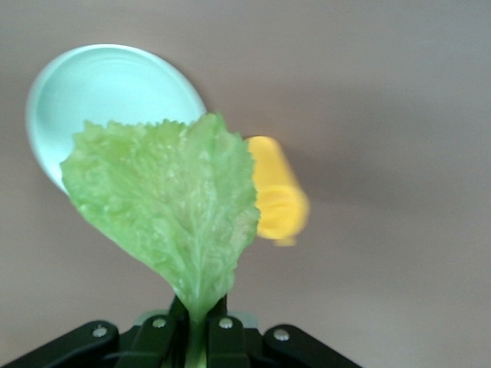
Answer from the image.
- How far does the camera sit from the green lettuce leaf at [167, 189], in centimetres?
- 13.0 centimetres
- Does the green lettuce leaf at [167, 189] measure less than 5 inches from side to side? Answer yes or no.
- yes
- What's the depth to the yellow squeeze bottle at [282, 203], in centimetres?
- 26.5 centimetres
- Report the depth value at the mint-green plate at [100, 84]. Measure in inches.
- 14.5 inches
